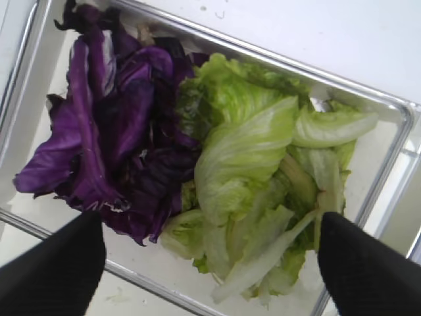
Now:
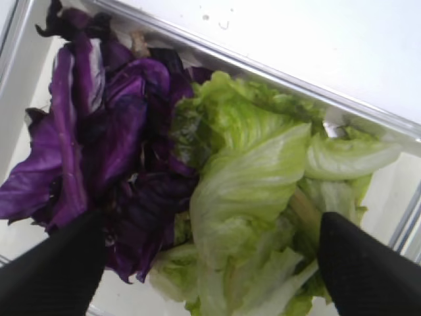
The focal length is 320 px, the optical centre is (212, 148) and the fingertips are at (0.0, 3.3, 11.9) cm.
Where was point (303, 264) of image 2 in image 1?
[295, 220]
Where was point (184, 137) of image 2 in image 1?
[187, 113]
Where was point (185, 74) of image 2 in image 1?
[187, 59]
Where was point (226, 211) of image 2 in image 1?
[226, 174]
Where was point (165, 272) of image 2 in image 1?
[174, 235]
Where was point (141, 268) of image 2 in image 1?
[153, 231]
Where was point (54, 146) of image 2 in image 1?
[73, 127]
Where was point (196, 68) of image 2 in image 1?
[196, 54]
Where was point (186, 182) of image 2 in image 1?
[190, 154]
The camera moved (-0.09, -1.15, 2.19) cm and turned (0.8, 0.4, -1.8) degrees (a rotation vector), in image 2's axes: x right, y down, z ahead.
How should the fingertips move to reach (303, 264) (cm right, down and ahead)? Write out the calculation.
In image 1: (295, 220)
Lens distortion: small
Corrected for the turn = (295, 220) rotated by (-0.8, -0.4, 1.8) degrees = (291, 227)
Disparity in y = 227 − 264 = -37 px
Pixels from centre = 227 − 148 = 79 px
Depth = (focal length × move down − pixels from centre × move ahead) ÷ disparity = (320 × (-1.15) − 79 × 2.19) ÷ (-37) = (-368 − 173.01) ÷ (-37) = -541.01 ÷ (-37) = 14.6 cm
Right of the camera = (x − centre x) × depth ÷ focal length = (303 − 212) × 14.6 ÷ 320 = 4.2 cm
Down from the camera = (y − centre y) × depth ÷ focal length = (264 − 148) × 14.6 ÷ 320 = 5.3 cm
From the fingertips = (right, down, depth) − fingertips = (4.2, 5.3, 14.6) − (0.0, 3.3, 11.9) = (4.2, 2.0, 2.7) cm
If I closed now, would that point be between the fingertips? no
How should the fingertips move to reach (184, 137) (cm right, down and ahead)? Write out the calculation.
In image 1: (187, 113)
Lens distortion: small
Corrected for the turn = (187, 113) rotated by (-0.8, -0.4, 1.8) degrees = (186, 117)
Disparity in y = 117 − 137 = -20 px
Pixels from centre = 117 − 148 = -31 px
Depth = (focal length × move down − pixels from centre × move ahead) ÷ disparity = (320 × (-1.15) − (-31) × 2.19) ÷ (-20) = (-368 − (-67.89)) ÷ (-20) = -300.11 ÷ (-20) = 15.0 cm
Right of the camera = (x − centre x) × depth ÷ focal length = (184 − 212) × 15.0 ÷ 320 = -1.3 cm
Down from the camera = (y − centre y) × depth ÷ focal length = (137 − 148) × 15.0 ÷ 320 = -0.5 cm
From the fingertips = (right, down, depth) − fingertips = (-1.3, -0.5, 15.0) − (0.0, 3.3, 11.9) = (-1.3, -3.8, 3.1) cm
If I closed now, would that point be between the fingertips? no
